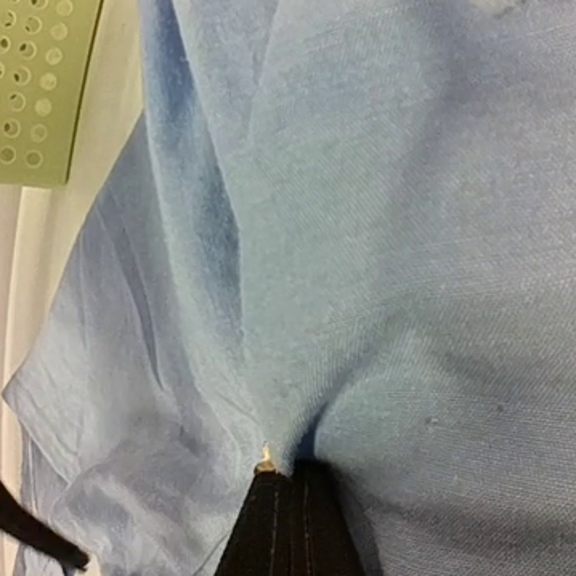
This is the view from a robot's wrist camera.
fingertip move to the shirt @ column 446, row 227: Right: 0.02 m, then up: 0.05 m, then forward: 0.00 m.
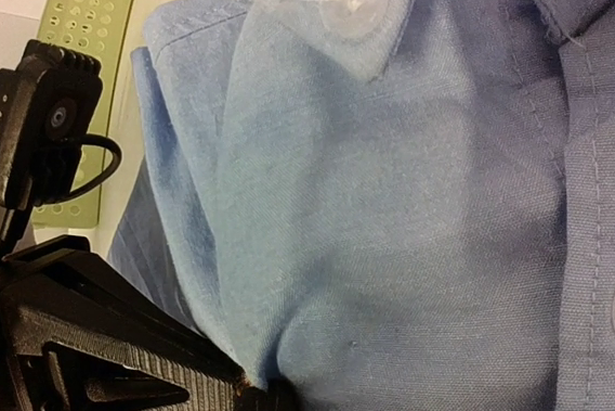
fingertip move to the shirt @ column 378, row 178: Right: 0.02 m, then up: 0.06 m, then forward: 0.00 m.
